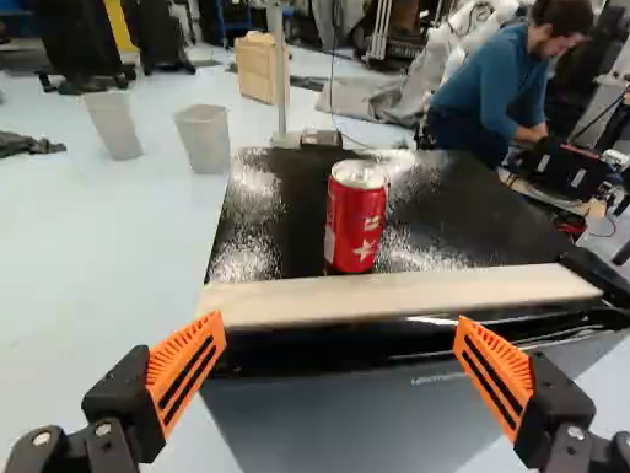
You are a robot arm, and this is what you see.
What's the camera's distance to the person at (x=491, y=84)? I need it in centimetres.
About 139.8 cm.
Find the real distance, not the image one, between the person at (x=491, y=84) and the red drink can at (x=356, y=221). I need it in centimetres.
roughly 157.6 cm
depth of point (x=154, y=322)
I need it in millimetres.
It's roughly 1202 mm from the lens.
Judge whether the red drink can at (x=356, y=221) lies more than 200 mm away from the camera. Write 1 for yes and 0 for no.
1
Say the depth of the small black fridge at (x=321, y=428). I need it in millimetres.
339 mm or so.
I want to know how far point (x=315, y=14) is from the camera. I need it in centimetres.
Roughly 635.3 cm.
